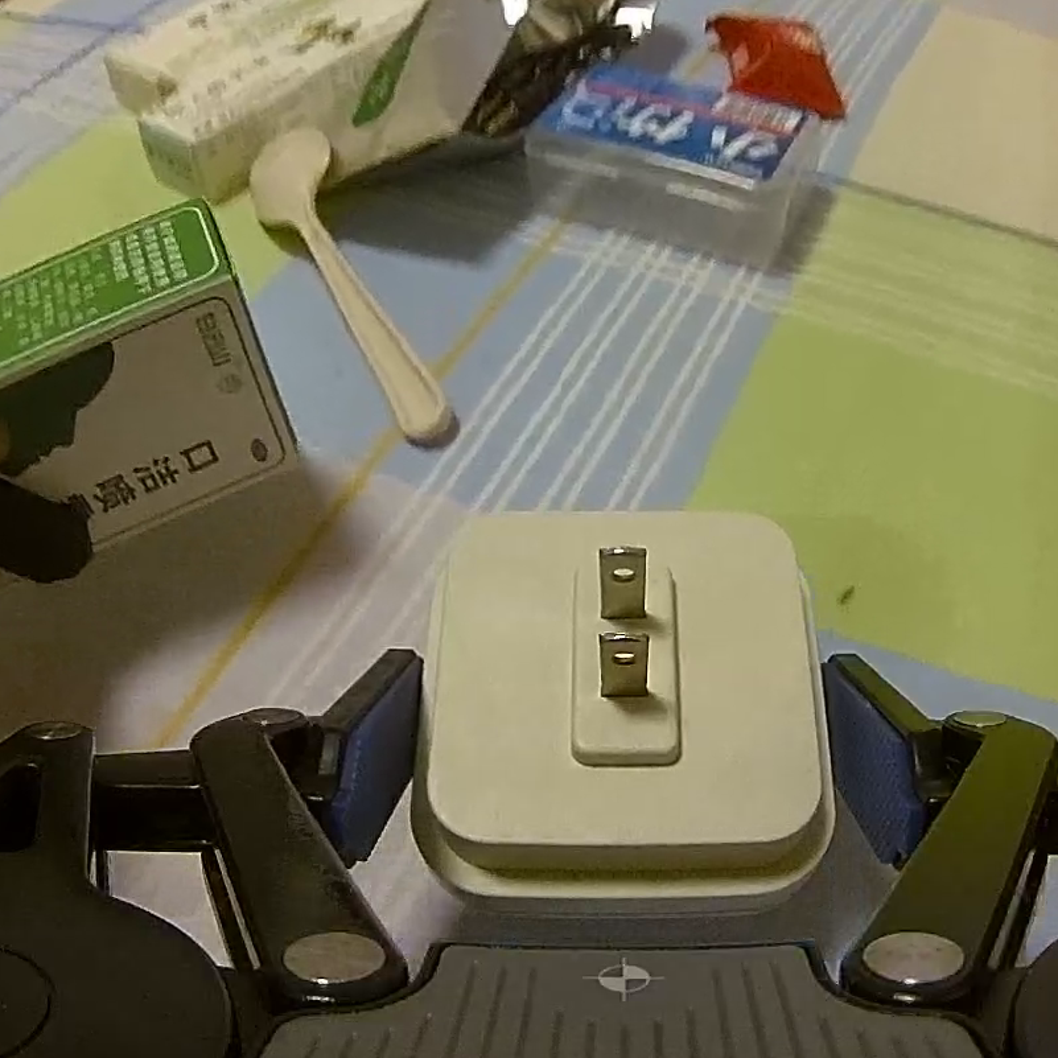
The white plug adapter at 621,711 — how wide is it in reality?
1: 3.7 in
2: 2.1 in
2
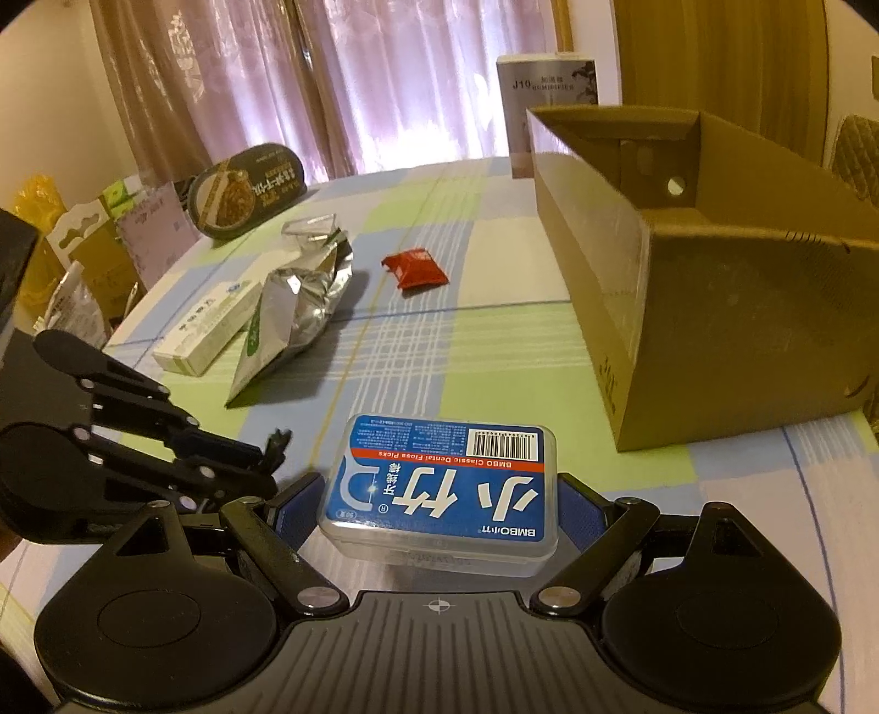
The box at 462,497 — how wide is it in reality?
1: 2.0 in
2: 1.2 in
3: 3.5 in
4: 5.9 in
1
